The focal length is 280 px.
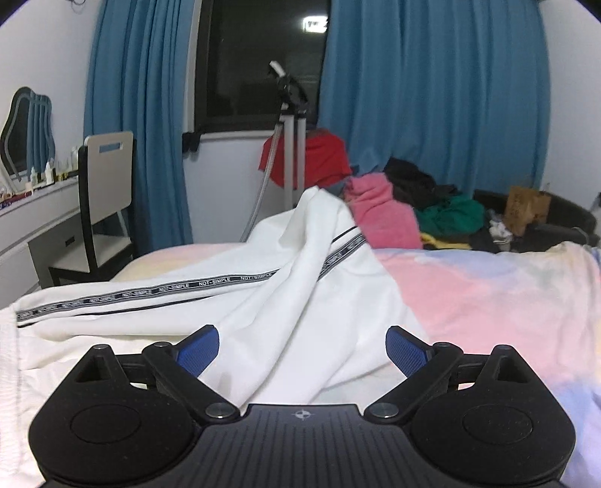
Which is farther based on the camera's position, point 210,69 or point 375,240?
point 210,69

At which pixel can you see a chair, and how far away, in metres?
(101, 203), 0.943 metres

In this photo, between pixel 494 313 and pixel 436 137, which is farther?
pixel 436 137

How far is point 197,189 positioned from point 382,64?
140.7cm

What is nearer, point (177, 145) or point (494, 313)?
point (494, 313)

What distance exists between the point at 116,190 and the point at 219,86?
0.984m

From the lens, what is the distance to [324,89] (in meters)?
1.395

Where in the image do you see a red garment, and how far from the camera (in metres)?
(323,158), 1.265 metres

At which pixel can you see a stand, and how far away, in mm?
(293, 150), 1119 mm

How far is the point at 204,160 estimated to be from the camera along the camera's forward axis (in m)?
1.621

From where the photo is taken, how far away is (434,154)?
1521mm

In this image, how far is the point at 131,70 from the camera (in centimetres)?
121.0

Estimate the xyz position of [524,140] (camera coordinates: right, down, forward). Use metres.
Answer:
(1.541, -0.830, 1.380)

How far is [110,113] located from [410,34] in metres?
1.959

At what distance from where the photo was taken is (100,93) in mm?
1231

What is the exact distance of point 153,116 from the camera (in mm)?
1343

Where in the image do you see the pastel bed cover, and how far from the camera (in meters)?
[488,300], 0.392 meters

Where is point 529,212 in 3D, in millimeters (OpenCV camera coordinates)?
(1295, -270, 1214)

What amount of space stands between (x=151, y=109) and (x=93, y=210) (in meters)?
0.817

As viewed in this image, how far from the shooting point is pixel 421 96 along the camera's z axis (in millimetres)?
1394

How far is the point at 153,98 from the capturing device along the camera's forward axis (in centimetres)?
129.5
